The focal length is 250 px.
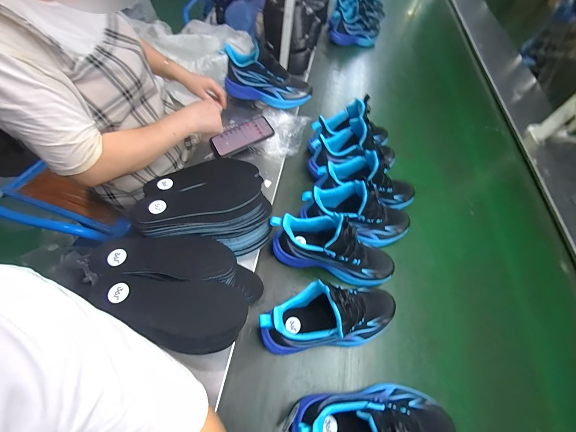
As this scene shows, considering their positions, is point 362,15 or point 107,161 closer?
point 107,161

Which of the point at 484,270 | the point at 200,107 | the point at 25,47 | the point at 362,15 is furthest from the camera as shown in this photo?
the point at 362,15

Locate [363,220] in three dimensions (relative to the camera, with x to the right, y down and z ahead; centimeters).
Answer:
(15.9, 0.9, 52.4)

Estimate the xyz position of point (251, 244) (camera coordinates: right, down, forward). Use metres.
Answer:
(-0.076, 0.059, 0.516)

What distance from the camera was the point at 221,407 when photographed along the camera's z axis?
1.317 feet

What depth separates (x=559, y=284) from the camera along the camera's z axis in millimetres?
594

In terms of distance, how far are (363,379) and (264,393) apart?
177 mm

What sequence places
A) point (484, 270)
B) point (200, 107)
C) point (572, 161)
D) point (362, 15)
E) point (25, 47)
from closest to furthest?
point (25, 47) → point (200, 107) → point (484, 270) → point (572, 161) → point (362, 15)

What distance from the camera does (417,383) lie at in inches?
17.94

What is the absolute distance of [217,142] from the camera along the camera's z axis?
2.199 feet

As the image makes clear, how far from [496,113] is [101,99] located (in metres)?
1.323

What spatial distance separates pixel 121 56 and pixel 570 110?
1255 millimetres

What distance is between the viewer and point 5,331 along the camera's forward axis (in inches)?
5.02

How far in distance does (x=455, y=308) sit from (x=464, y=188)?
14.98 inches

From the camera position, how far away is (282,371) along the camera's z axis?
0.451m

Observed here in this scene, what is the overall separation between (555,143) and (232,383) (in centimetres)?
126.7

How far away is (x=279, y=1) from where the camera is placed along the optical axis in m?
0.811

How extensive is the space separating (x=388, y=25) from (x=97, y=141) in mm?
1512

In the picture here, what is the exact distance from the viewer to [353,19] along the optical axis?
1.089m

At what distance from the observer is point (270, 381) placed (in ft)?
1.447

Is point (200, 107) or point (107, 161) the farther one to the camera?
point (200, 107)

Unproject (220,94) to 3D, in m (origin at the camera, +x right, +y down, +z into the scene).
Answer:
(-0.187, -0.338, 0.694)
